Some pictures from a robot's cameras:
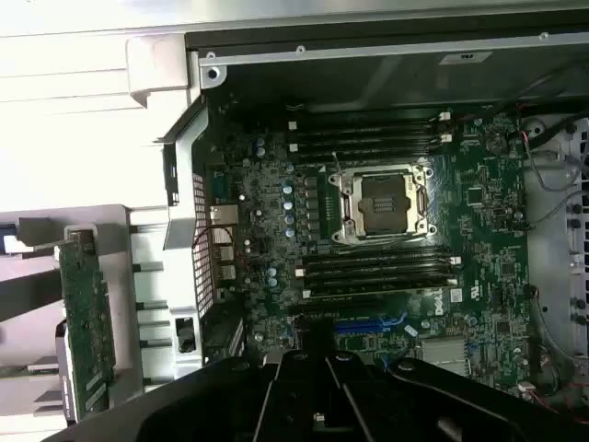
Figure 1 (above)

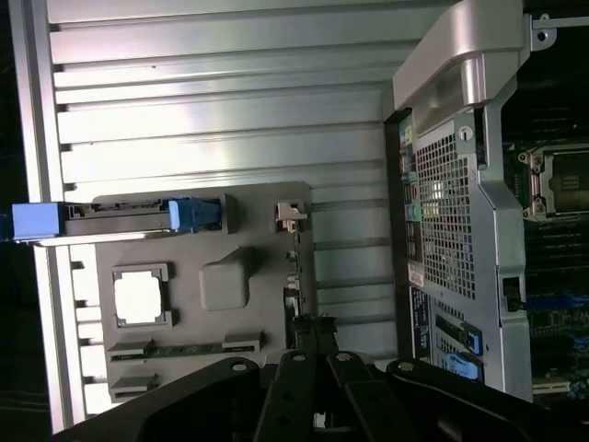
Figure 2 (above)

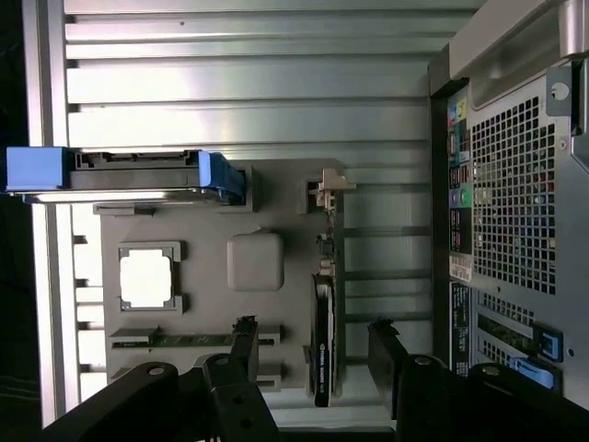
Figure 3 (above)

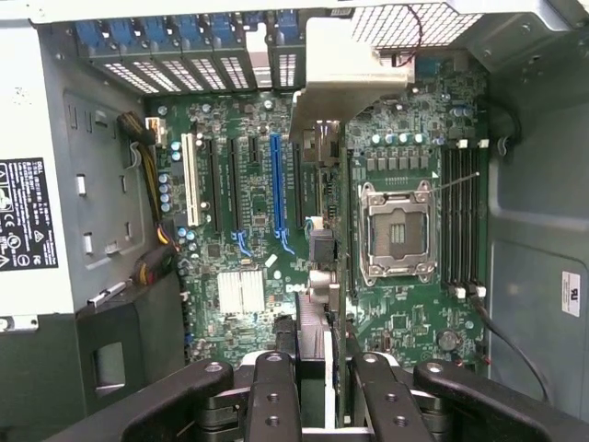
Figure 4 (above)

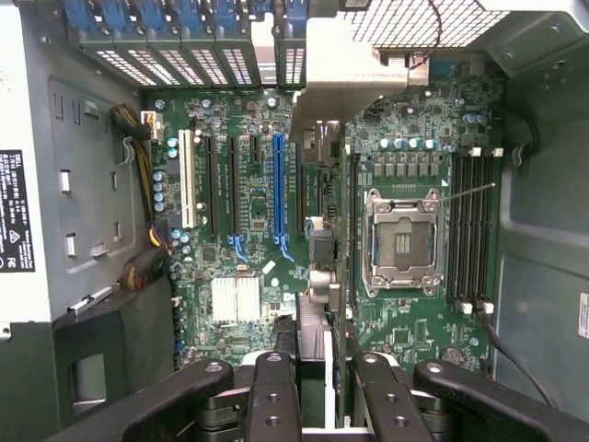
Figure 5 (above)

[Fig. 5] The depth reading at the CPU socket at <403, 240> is 0.338 metres.
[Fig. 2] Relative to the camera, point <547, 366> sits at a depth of 0.357 metres.
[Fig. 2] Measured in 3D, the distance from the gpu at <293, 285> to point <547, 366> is 0.275 metres.
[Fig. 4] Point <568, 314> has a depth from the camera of 0.262 metres.
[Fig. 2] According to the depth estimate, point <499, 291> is 0.204 metres from the camera.
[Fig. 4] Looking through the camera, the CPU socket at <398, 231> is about 0.356 metres away.
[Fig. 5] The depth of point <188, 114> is 0.323 metres.
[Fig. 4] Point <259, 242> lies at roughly 0.357 metres from the camera.
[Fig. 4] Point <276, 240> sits 0.357 metres from the camera.
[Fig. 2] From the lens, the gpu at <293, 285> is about 0.298 metres away.
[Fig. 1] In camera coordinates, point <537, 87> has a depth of 0.309 metres.
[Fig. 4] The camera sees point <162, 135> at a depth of 0.329 metres.
